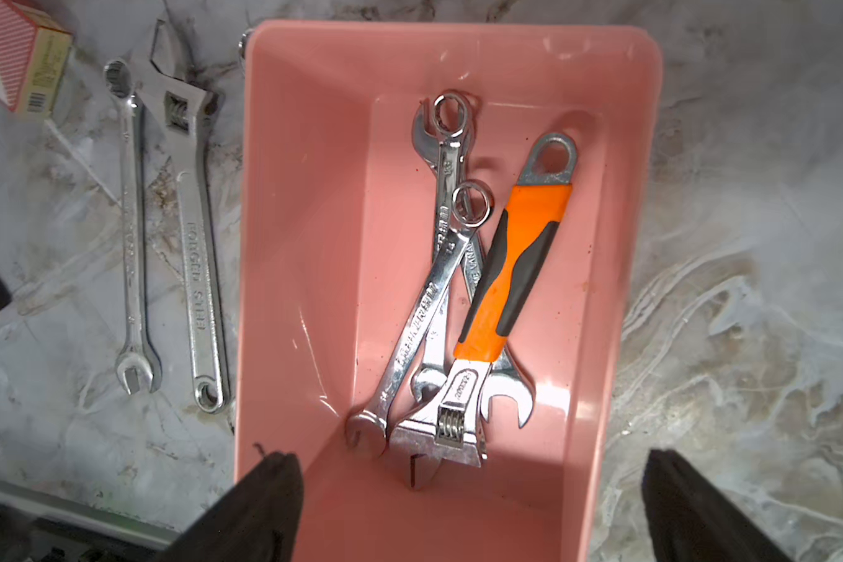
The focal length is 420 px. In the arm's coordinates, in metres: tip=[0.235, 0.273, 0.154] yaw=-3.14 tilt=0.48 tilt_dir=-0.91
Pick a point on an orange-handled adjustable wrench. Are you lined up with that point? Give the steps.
Orange-handled adjustable wrench: pixel (517, 266)
Where the gripper would land: (554, 314)
Error right in the image ≈ -0.016 m
Error up in the image ≈ 0.026 m
Image right, in the arm's axes = (cos(yaw), sin(yaw)) = (cos(-3.14), sin(-3.14)) = (-1.000, -0.002)
Image up, in the arm's axes = (-sin(yaw), cos(yaw)) = (0.002, -1.000)
Move = error right × image right + error up × image up = -0.016 × (-1.000, -0.002) + 0.026 × (0.002, -1.000) = (0.016, -0.026) m
Goal = tip + move = (0.235, 0.273) + (0.016, -0.026) = (0.251, 0.247) m
Length of the move = √(0.016² + (-0.026)²) = 0.031 m
Lined up (within 0.02 m)? 0.031 ≥ 0.02, so no
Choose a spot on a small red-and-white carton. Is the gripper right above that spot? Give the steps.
Small red-and-white carton: pixel (6, 38)
Where the gripper would land: (554, 314)
Error right in the image ≈ -0.386 m
Error up in the image ≈ 0.160 m
Image right, in the arm's axes = (cos(yaw), sin(yaw)) = (cos(-3.14), sin(-3.14)) = (-1.000, -0.002)
Image up, in the arm's axes = (-sin(yaw), cos(yaw)) = (0.002, -1.000)
Move = error right × image right + error up × image up = -0.386 × (-1.000, -0.002) + 0.160 × (0.002, -1.000) = (0.386, -0.159) m
Goal = tip + move = (0.235, 0.273) + (0.386, -0.159) = (0.621, 0.114) m
Length of the move = √(0.386² + (-0.159)²) = 0.417 m
Lined up (within 0.02 m)? 0.417 ≥ 0.02, so no
